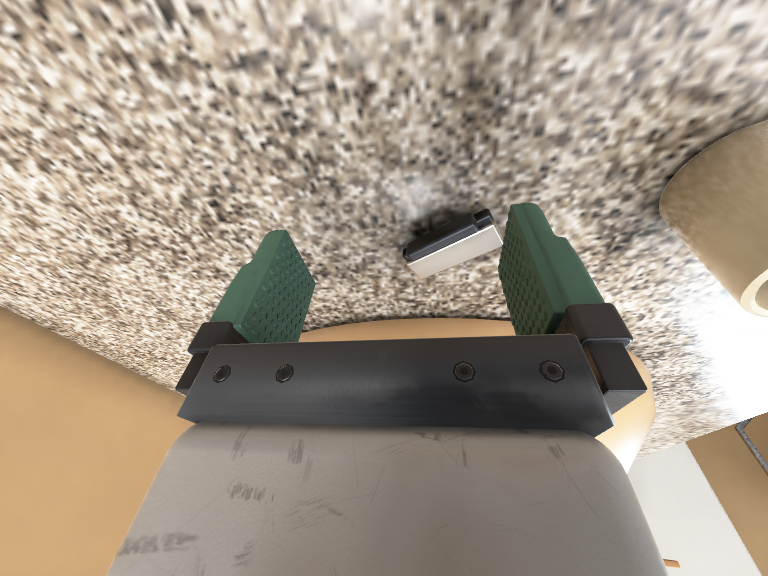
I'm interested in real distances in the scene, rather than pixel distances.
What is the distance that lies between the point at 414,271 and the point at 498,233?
0.057 metres

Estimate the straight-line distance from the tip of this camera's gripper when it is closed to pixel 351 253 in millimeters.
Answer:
71

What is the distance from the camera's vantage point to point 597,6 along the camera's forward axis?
9.7 centimetres

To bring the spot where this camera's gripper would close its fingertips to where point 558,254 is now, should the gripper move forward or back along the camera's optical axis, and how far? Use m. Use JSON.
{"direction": "back", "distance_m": 0.045}

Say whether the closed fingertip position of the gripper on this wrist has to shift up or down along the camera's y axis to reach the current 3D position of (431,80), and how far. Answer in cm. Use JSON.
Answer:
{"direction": "up", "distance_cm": 7.0}

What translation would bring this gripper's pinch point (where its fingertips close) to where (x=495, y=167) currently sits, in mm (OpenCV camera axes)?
(52, -44, 12)

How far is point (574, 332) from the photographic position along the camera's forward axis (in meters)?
0.069

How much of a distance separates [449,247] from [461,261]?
0.049 feet

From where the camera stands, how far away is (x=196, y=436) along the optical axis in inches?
2.43

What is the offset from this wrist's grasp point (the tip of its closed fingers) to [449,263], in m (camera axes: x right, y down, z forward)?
(0.037, 0.002, 0.049)

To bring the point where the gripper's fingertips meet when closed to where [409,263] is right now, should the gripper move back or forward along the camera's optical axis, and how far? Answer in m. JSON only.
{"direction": "forward", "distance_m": 0.052}

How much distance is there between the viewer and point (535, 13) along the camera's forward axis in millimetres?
99

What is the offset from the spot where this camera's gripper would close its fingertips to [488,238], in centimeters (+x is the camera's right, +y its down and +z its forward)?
(5.6, -1.1, 3.2)

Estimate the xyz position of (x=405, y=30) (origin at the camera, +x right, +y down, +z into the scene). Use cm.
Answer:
(0.8, -9.8, 10.4)

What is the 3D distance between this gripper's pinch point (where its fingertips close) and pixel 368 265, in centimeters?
7.4

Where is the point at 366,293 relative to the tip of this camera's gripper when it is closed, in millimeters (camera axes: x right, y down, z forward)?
(-20, 22, 97)

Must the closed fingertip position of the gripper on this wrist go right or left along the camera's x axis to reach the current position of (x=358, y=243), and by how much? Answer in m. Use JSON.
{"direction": "left", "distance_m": 0.023}

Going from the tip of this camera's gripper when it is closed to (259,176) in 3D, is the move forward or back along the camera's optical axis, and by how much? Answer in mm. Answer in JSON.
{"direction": "forward", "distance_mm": 24}

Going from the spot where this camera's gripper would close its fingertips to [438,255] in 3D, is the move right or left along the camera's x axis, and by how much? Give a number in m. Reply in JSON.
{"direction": "right", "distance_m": 0.029}

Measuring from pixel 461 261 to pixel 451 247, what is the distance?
1.4cm
